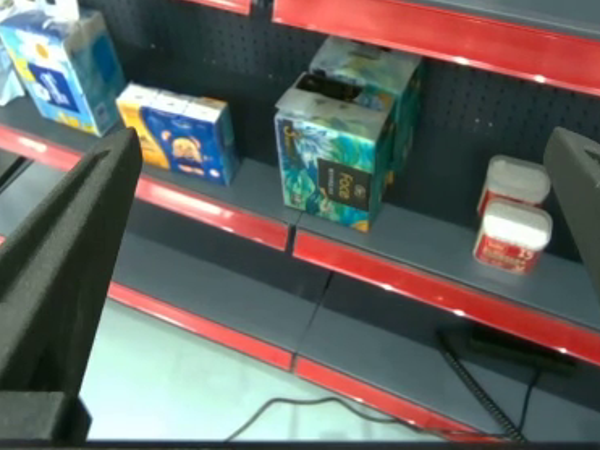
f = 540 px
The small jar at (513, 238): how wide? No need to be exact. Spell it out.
eight centimetres
